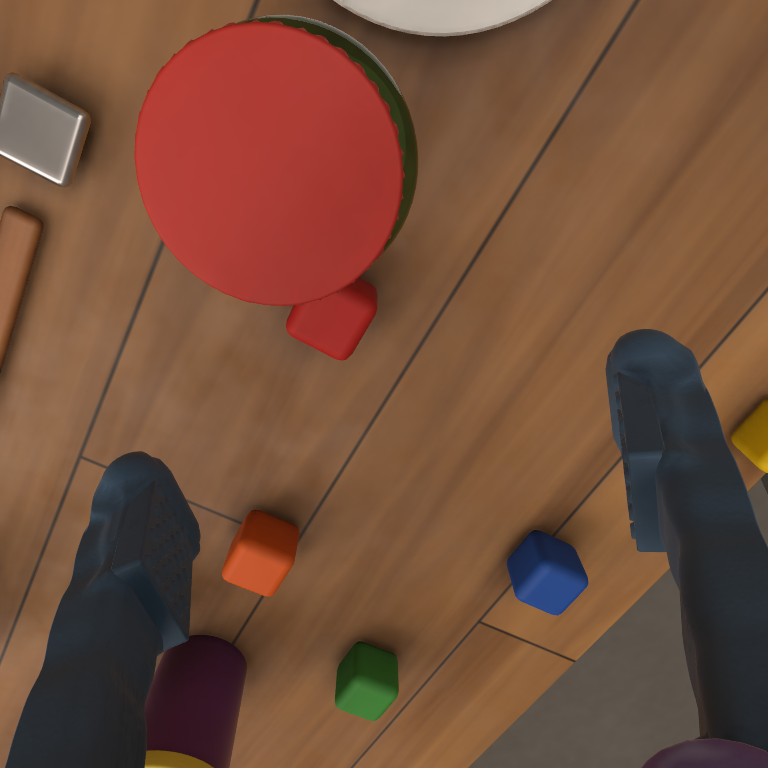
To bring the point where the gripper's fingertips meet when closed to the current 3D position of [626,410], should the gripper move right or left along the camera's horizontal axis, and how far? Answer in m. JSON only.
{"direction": "right", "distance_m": 0.043}

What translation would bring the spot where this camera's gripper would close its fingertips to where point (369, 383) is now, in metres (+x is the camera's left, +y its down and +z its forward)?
(0.009, -0.014, 0.180)

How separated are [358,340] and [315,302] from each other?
0.090 feet

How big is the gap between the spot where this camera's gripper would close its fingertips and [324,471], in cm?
21.2

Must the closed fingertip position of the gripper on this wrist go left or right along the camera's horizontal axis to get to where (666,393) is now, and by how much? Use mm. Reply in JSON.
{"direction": "right", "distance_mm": 51}

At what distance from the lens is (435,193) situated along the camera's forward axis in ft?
0.89

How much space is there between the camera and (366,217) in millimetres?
149

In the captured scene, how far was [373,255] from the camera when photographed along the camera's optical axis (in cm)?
15.3

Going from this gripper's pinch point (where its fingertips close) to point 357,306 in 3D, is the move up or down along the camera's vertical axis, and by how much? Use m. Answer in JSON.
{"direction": "up", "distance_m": 0.049}

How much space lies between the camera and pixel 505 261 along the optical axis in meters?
0.29

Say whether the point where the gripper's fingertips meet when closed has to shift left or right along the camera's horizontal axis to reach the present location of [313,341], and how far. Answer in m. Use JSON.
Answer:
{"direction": "left", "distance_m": 0.034}

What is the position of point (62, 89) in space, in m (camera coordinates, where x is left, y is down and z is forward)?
(0.142, -0.130, 0.252)

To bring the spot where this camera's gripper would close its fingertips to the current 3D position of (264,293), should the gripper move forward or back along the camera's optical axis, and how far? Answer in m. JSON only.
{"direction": "forward", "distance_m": 0.022}

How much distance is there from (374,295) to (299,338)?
4.1 centimetres

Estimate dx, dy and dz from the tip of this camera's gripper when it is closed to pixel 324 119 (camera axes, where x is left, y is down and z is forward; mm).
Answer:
(15, -78, 4)

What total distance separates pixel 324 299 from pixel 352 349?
0.03 metres

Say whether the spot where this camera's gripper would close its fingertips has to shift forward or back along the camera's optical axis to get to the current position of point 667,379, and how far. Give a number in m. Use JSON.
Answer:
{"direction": "back", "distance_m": 0.028}

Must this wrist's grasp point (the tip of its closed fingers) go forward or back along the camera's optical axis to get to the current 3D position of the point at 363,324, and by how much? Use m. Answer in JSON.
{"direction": "forward", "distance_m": 0.129}

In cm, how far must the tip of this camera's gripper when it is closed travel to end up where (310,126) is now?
7.9

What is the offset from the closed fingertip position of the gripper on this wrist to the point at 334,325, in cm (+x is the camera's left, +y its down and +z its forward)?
(2.4, -4.1, 12.9)
